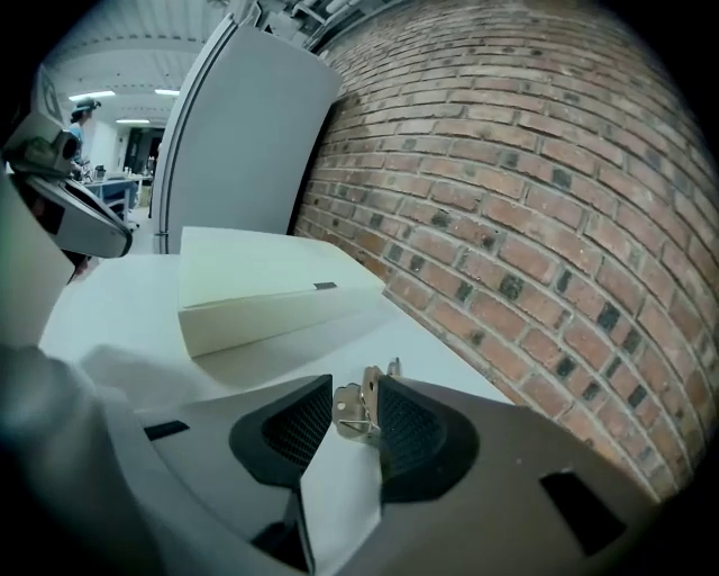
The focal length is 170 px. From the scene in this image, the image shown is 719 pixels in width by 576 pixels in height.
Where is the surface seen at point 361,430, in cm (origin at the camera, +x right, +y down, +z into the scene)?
(0.4, 12.4, 12.7)

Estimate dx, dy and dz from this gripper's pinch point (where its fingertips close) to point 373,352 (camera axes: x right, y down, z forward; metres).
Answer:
(0.031, 0.036, 0.132)

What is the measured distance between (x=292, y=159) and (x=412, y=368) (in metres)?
0.799

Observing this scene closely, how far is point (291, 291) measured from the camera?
7.27 inches

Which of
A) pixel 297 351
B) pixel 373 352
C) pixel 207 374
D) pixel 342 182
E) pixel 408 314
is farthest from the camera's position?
pixel 342 182

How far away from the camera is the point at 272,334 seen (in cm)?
18.7

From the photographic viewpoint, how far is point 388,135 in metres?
0.406

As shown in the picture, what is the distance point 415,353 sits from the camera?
0.272m

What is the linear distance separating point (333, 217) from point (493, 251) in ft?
1.705

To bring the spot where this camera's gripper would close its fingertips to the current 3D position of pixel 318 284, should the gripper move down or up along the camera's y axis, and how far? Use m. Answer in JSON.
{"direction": "up", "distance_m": 0.063}

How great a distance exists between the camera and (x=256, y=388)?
0.131 m

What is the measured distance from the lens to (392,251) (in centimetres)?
42.9

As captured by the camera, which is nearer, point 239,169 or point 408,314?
point 408,314

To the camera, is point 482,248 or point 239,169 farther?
point 239,169

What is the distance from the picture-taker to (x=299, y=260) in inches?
10.62

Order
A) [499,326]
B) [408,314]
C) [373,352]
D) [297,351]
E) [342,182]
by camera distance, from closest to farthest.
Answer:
[297,351]
[373,352]
[499,326]
[408,314]
[342,182]

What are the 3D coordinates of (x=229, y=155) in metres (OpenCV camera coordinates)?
(-0.440, -0.469, 0.406)

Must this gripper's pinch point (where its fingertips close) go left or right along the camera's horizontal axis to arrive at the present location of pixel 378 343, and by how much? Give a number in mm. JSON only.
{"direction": "right", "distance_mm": 40}

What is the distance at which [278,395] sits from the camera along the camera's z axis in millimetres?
71

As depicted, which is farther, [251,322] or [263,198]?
[263,198]

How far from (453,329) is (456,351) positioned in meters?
0.050

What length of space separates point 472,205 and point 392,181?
0.226 m

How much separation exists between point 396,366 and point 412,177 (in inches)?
16.90

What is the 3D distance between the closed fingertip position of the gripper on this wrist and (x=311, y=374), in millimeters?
85

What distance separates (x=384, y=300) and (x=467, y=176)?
13.48 inches

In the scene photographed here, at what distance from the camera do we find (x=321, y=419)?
9.4 cm

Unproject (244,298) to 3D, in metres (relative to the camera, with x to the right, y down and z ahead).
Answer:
(-0.107, 0.007, 0.143)
